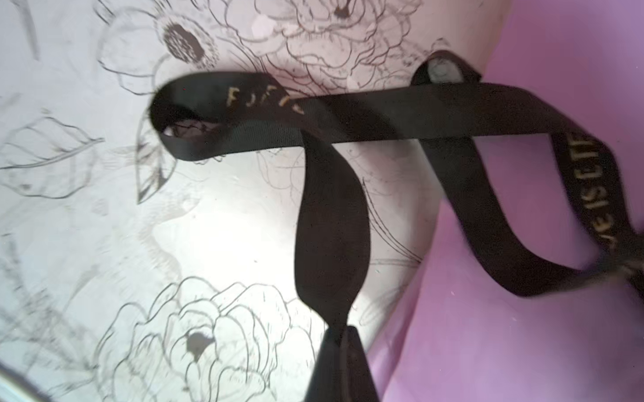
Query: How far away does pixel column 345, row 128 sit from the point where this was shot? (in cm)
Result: 15.5 cm
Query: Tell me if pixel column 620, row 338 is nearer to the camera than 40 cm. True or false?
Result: True
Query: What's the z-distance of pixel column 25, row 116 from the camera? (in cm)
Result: 16.1 cm
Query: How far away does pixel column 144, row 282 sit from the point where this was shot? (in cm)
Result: 17.4 cm
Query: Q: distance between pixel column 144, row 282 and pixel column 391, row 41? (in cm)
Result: 18.4 cm
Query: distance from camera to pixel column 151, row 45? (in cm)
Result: 15.6 cm
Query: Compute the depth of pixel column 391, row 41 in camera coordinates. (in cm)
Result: 15.8 cm
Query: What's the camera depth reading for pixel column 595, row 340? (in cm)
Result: 15.9 cm
